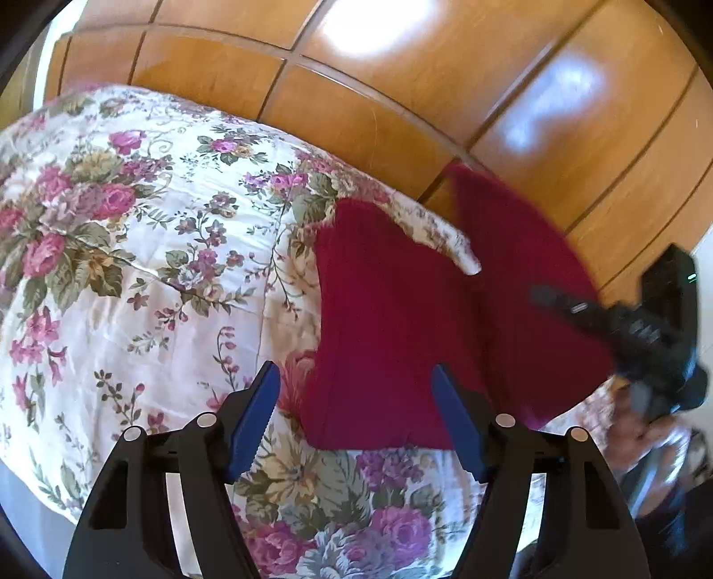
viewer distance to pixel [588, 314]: 6 in.
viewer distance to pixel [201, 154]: 11 in.
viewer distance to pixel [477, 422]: 3 in.
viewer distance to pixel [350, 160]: 20 in.
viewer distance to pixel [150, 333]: 6 in.
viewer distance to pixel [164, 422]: 5 in.
